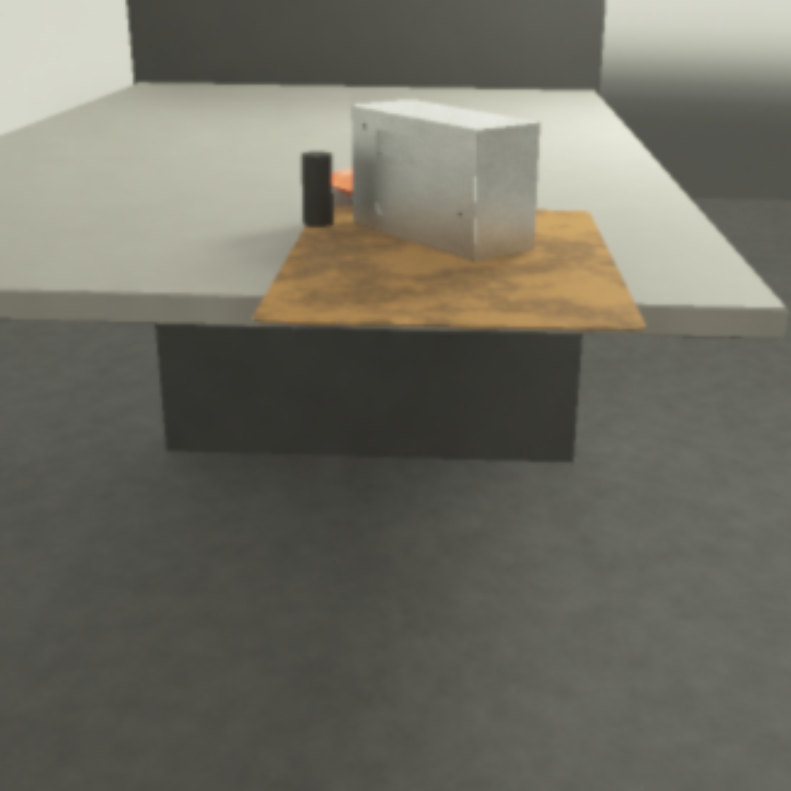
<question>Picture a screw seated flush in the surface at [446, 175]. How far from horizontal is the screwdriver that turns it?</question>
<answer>about 0°</answer>
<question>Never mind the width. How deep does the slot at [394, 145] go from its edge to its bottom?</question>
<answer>about 0.5 centimeters</answer>
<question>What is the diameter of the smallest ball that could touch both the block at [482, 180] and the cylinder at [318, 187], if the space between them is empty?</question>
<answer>about 2.1 centimeters</answer>
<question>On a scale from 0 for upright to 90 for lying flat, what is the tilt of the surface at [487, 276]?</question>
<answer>about 90°</answer>
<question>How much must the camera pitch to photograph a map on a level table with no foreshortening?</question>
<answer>about 67°</answer>
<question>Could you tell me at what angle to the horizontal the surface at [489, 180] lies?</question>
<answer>about 90°</answer>
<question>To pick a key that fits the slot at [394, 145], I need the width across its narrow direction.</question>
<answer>about 2.5 centimeters</answer>
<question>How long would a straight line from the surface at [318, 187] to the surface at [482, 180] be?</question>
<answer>about 20.8 centimeters</answer>
